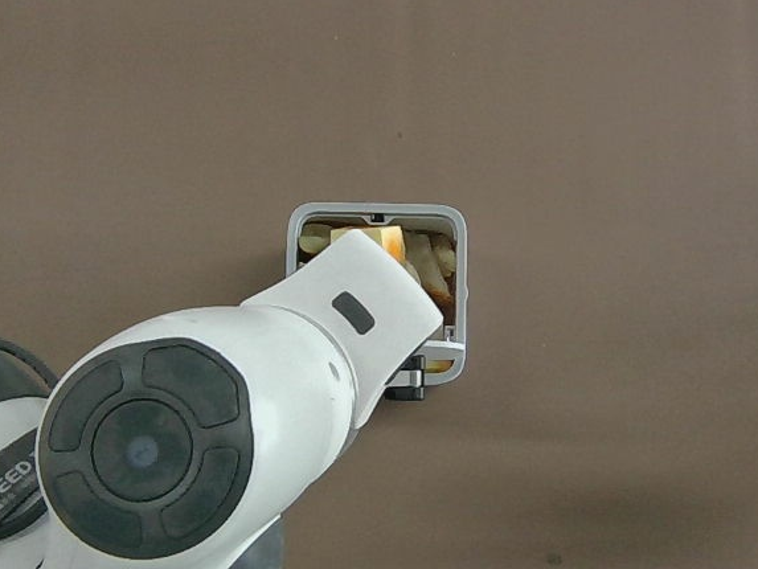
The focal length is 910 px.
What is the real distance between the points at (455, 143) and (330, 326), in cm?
51.2
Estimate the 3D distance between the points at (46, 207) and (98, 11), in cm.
20.9
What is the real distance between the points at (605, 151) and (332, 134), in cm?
27.1
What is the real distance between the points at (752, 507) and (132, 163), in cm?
68.1
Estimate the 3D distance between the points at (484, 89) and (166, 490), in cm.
70.4
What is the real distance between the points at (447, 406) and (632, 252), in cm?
23.8
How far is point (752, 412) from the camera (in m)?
0.873
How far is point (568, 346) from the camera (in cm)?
88.1
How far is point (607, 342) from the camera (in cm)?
88.2
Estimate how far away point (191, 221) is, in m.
0.893
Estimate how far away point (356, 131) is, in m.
0.902
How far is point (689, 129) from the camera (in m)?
0.907
